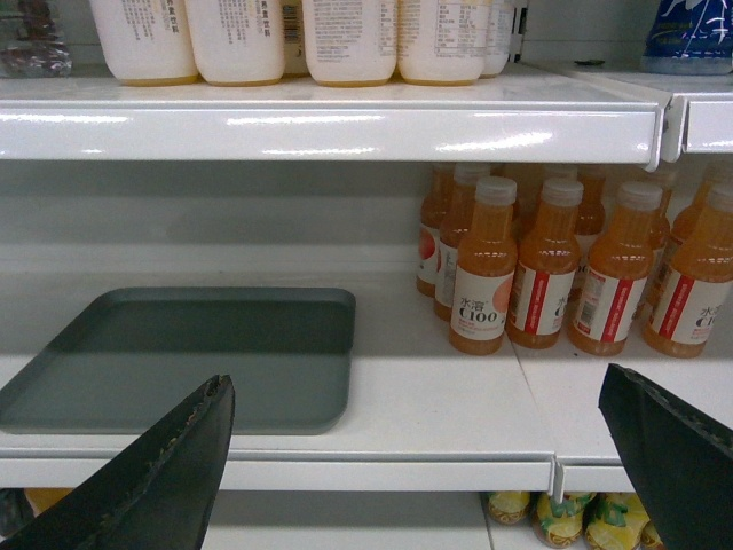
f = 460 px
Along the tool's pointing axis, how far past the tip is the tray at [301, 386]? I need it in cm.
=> 27.8 cm
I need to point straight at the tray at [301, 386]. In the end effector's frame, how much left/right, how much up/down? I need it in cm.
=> 9.1 cm to the left and 26.1 cm down
